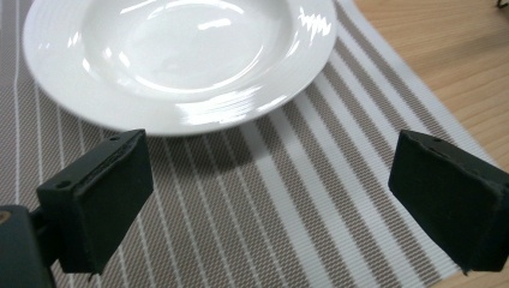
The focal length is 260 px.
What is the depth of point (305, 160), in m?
0.171
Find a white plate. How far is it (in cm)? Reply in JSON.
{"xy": [174, 67], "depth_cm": 19.6}
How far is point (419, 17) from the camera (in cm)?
24.6
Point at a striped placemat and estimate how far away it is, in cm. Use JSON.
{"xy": [273, 213], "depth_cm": 15.4}
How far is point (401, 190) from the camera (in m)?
0.088
